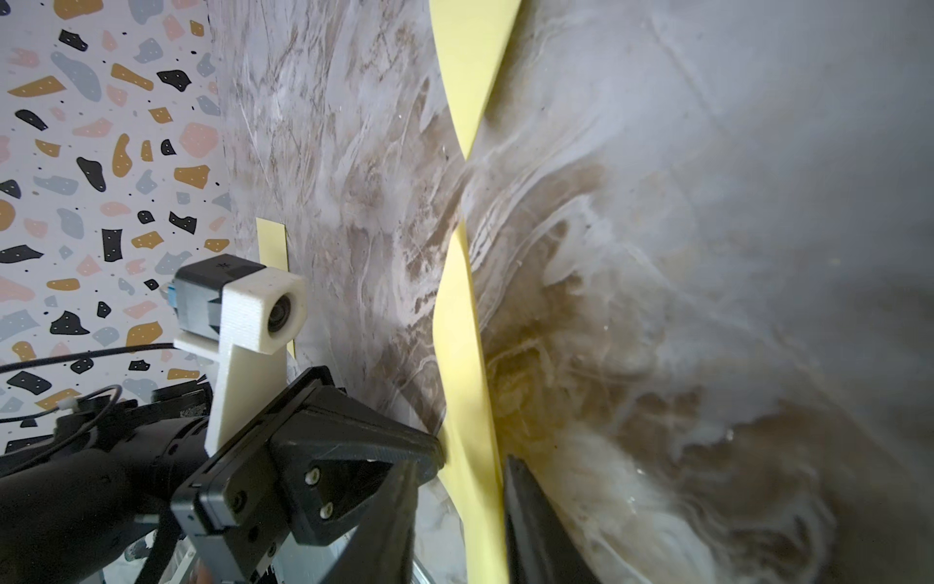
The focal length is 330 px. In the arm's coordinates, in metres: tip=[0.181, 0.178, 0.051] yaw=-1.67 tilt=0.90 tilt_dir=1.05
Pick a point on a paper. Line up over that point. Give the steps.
Paper: at (472, 25)
Spot straight below the gripper: (545, 426)
Gap right in the picture ≈ -0.021 m
Gap up in the picture ≈ 0.129 m
Picture right, in the arm's axes = (cos(yaw), sin(yaw)) = (cos(-1.67), sin(-1.67)) = (-0.099, -0.995)
Picture up, in the arm's axes = (-sin(yaw), cos(yaw)) = (0.995, -0.099)
Move = gap right · picture right + gap up · picture up = -0.021 · (-0.099, -0.995) + 0.129 · (0.995, -0.099) = (0.130, 0.008) m
Target = tip + move = (0.181, 0.178) + (0.130, 0.008) = (0.311, 0.186) m
Distance to move = √(0.130² + 0.008²) = 0.130 m
Already lined up (within 0.02 m)? 0.130 ≥ 0.02, so no
